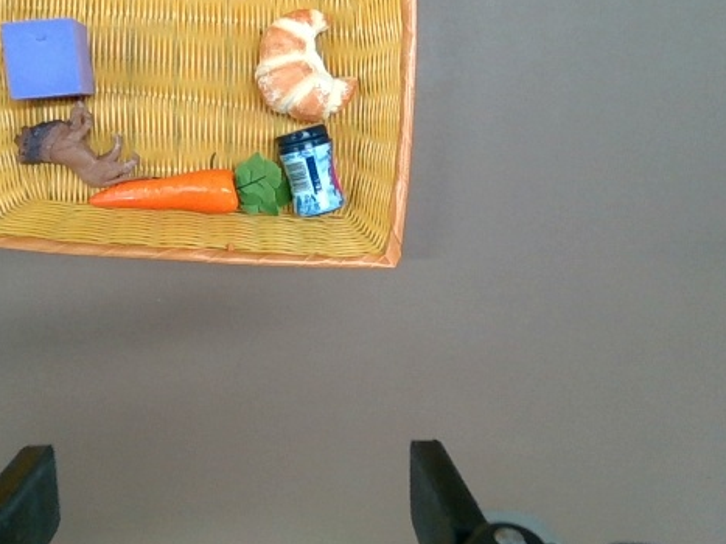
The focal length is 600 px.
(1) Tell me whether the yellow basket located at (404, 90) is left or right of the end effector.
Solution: Right.
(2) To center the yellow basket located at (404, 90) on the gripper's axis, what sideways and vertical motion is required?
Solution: Right by 12.5cm, up by 13.9cm.
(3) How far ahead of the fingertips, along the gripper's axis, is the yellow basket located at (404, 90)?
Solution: 37.0cm.
